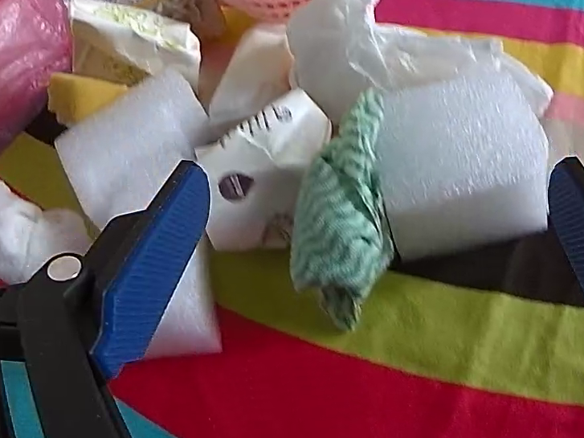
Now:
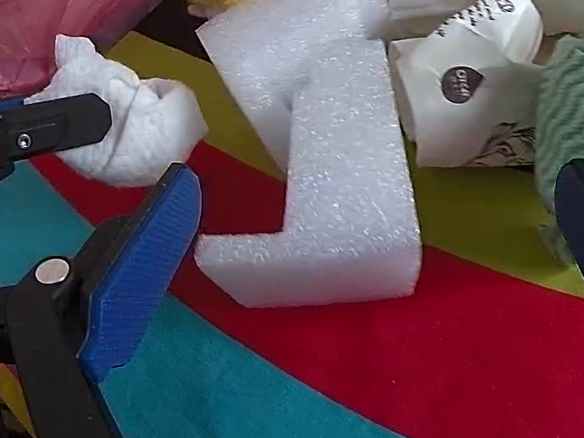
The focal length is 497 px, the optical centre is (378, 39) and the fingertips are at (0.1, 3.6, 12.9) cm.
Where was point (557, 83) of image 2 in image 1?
[304, 184]
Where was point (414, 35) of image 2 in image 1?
[213, 142]
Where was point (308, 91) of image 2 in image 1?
[122, 196]
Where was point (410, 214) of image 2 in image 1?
[203, 290]
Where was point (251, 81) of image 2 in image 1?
[90, 186]
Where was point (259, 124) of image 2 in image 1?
[96, 221]
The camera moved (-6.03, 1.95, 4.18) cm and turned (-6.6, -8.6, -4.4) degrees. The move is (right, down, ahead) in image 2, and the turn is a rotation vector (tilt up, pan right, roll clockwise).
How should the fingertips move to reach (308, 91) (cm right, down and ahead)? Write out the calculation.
Same point in image 1: (122, 196)
Lens distortion: too large to triangulate
Depth ≈ 15.8 cm
Right of the camera = (x − centre x) × depth / focal length = (308 − 378) × 15.8 / 497 = -2.2 cm
Down from the camera = (y − centre y) × depth / focal length = (91 − 39) × 15.8 / 497 = 1.7 cm
Offset = (right, down, depth) − fingertips = (-2.2, 1.7, 15.8) − (0.1, 3.6, 12.9) = (-2.3, -1.9, 2.9) cm
Would closing now pinch that exact spot? no
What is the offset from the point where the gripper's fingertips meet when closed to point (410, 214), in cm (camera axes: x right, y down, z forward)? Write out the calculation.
Same point in image 1: (203, 290)
Lens distortion: too large to triangulate
Depth ≈ 12.9 cm
Right of the camera ≈ 0.9 cm
Down from the camera ≈ 4.8 cm
Offset = (right, down, depth) − fingertips = (0.9, 4.8, 12.9) − (0.1, 3.6, 12.9) = (0.8, 1.2, 0.0) cm
Would closing now pinch that exact spot? maybe
